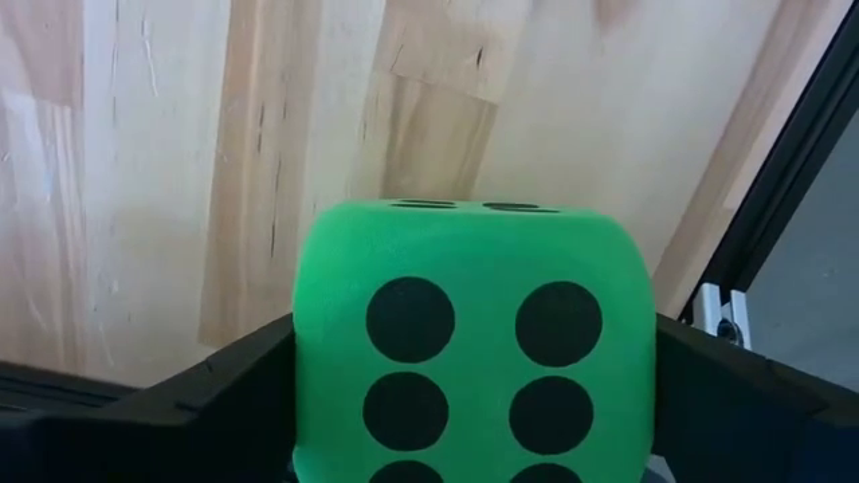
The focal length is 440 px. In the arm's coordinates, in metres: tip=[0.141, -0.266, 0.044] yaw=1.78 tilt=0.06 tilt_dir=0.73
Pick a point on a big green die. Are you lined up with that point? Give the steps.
Big green die: pixel (473, 350)
Going straight down, the gripper lands at: (473, 321)
Error right in the image ≈ -0.003 m
Error up in the image ≈ 0.010 m, ignoring height (the point only appears below the landing spot because of the viewpoint)
Image right, in the arm's axes = (cos(yaw), sin(yaw)) = (cos(1.78), sin(1.78)) = (-0.208, 0.978)
Image up, in the arm's axes = (-sin(yaw), cos(yaw)) = (-0.978, -0.208)
Move = error right × image right + error up × image up = -0.003 × (-0.208, 0.978) + 0.010 × (-0.978, -0.208) = (-0.009, -0.005) m
New position = tip + move = (0.141, -0.266) + (-0.009, -0.005) = (0.132, -0.271) m
Distance to move = √((-0.009)² + (-0.005)²) = 0.010 m
Lined up (within 0.02 m)? 0.010 < 0.02, so yes
